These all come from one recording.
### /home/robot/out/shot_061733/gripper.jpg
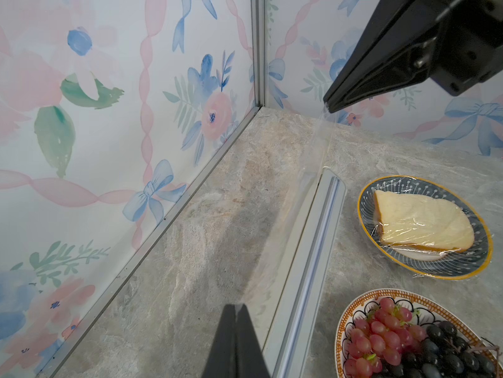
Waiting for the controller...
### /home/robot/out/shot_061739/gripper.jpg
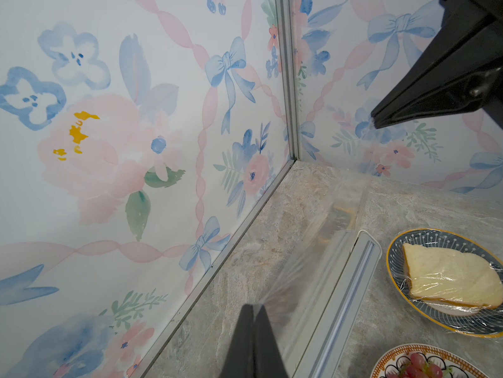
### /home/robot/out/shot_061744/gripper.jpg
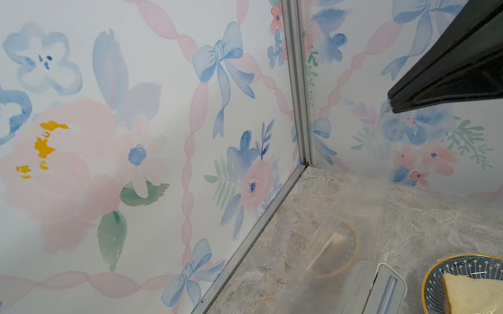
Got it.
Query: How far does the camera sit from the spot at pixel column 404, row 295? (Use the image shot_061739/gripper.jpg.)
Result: 39.8cm
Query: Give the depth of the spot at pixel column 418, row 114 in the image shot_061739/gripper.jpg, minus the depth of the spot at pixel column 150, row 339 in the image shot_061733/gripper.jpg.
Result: -16.7cm
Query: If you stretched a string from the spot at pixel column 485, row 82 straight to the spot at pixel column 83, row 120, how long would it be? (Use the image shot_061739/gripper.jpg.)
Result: 43.1cm
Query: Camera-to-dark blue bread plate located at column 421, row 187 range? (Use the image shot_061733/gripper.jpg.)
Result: 46.8cm
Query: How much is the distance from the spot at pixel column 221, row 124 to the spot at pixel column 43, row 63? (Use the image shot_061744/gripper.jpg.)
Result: 30.9cm
